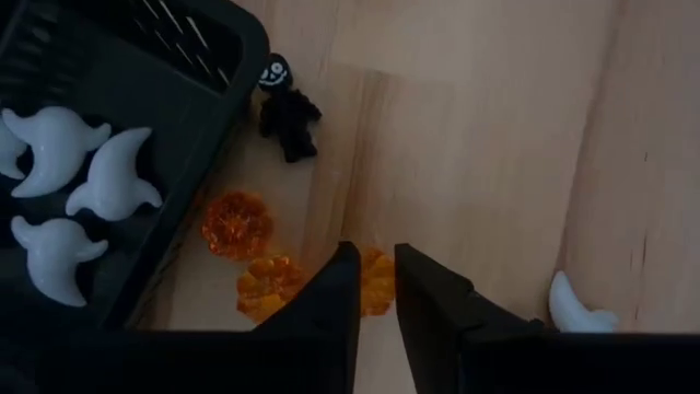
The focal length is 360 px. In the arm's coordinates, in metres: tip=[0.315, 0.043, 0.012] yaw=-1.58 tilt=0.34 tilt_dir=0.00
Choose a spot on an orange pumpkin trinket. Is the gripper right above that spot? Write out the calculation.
Orange pumpkin trinket: pixel (376, 281)
Spot straight below the gripper: (382, 256)
Offset right in the picture ≈ -0.002 m
Offset up in the picture ≈ -0.008 m
Picture right, in the arm's axes = (cos(yaw), sin(yaw)) = (cos(-1.58), sin(-1.58)) = (-0.009, -1.000)
Picture up, in the arm's axes = (-sin(yaw), cos(yaw)) = (1.000, -0.009)
Move = offset right × picture right + offset up × picture up = -0.002 × (-0.009, -1.000) + (-0.008) × (1.000, -0.009) = (-0.008, 0.002) m
Target = tip + move = (0.315, 0.043) + (-0.008, 0.002) = (0.307, 0.045) m
Distance to move = √((-0.008)² + 0.002²) = 0.008 m
Lined up (within 0.02 m)? 0.008 < 0.02, so yes
